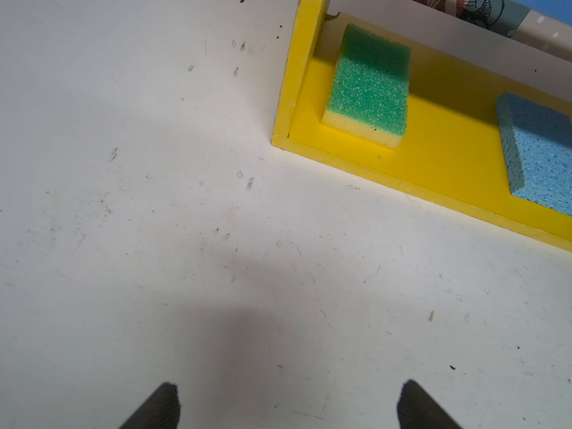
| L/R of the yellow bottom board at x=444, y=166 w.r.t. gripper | right |
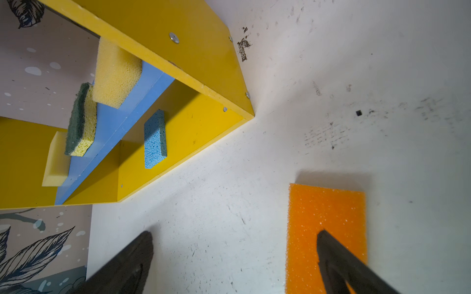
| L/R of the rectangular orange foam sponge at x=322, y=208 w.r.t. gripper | right |
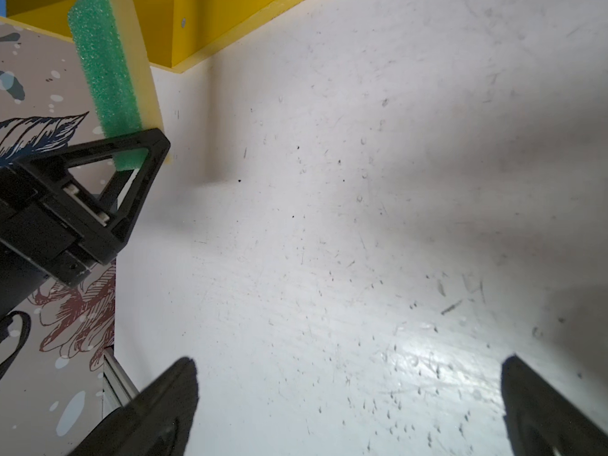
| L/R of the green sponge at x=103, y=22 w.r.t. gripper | left |
